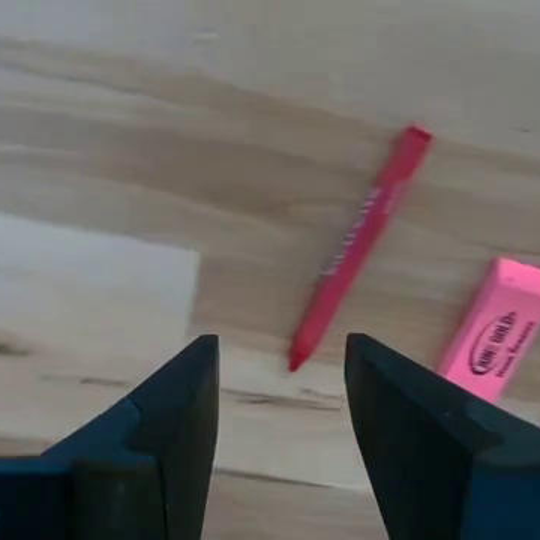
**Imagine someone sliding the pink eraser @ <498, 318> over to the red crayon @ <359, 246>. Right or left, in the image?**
left

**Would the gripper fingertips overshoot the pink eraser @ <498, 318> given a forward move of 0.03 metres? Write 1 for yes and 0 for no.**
0

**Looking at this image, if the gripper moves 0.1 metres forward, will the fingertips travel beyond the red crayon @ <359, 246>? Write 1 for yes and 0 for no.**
1

